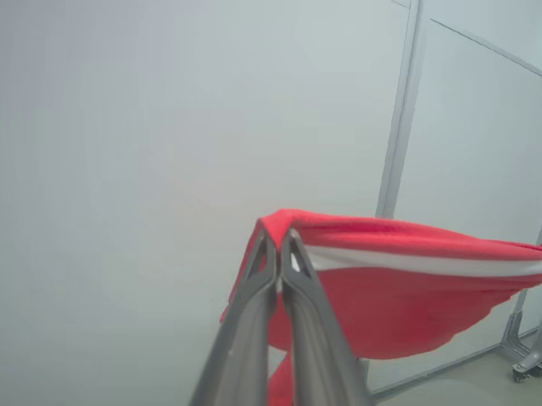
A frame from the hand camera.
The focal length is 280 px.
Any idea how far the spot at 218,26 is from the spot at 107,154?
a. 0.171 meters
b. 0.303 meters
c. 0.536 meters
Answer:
b
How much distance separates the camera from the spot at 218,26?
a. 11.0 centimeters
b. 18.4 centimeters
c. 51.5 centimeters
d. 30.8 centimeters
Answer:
c
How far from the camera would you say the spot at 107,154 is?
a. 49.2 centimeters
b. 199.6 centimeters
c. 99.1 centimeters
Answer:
a
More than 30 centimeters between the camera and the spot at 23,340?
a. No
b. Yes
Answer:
b
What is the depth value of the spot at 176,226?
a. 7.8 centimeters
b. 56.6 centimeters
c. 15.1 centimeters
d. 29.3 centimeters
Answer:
b
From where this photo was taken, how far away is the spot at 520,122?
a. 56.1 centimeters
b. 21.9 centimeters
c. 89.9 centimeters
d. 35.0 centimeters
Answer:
c
